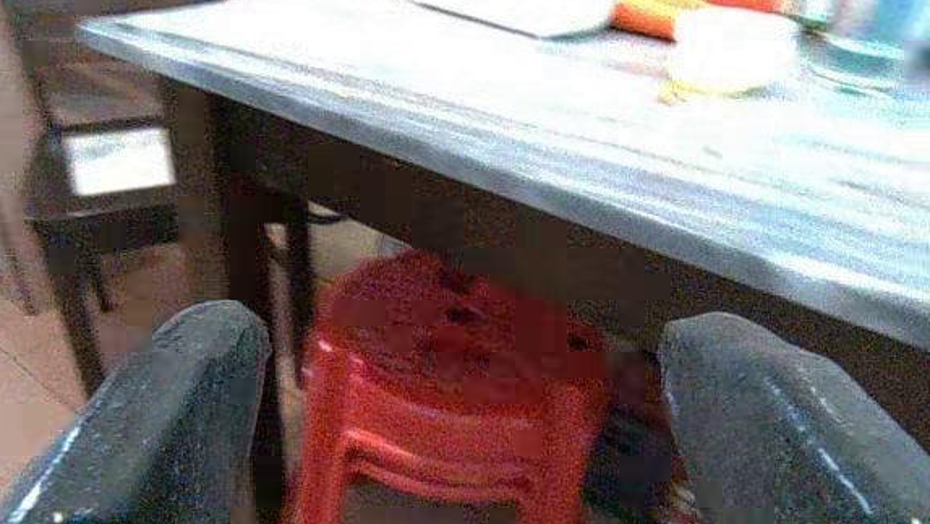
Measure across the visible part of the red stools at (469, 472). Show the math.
Physical size ≈ 27.2 cm
Edge pixels: (303, 445), (580, 491)
Size in the image = √((580 − 303)² + (491 − 445)²) = 281 px
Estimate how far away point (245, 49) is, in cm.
48.1
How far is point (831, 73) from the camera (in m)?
0.505
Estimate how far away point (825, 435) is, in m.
0.066
